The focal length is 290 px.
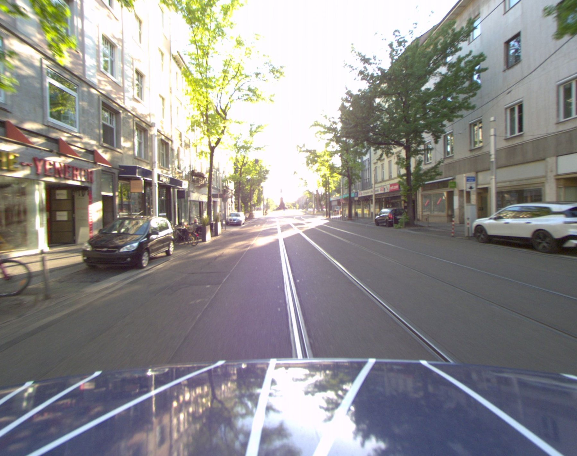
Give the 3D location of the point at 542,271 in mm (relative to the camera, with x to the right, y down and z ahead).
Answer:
(6399, 1085, 7845)

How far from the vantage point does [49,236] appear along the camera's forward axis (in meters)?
13.1

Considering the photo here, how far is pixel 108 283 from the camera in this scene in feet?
23.2

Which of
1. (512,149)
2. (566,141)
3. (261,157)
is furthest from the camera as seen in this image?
(261,157)

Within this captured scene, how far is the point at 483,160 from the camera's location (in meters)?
20.3

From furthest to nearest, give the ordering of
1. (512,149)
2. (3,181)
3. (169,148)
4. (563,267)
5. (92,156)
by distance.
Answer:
(169,148) > (512,149) > (92,156) > (3,181) > (563,267)

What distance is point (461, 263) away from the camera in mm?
8992

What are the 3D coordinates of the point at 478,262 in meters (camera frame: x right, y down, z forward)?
(5.70, 1.01, 9.21)

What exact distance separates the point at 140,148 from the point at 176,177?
209 inches

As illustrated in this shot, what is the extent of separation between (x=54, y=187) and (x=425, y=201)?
28.6 m

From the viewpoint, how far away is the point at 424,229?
20.9 meters

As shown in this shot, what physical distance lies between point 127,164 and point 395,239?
625 inches

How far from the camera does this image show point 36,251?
10.5m

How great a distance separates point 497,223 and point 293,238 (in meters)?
9.53

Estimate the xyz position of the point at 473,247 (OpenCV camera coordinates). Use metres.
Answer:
(7.69, 0.78, 12.74)

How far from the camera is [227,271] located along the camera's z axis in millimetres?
8117

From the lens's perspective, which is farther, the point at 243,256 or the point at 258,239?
the point at 258,239

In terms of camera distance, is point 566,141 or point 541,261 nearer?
point 541,261

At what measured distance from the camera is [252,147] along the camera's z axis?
35660 millimetres

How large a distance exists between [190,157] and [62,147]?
19.4m

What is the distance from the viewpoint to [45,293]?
601 cm

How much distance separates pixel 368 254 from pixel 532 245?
18.5 feet

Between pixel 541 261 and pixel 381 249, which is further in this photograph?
pixel 381 249
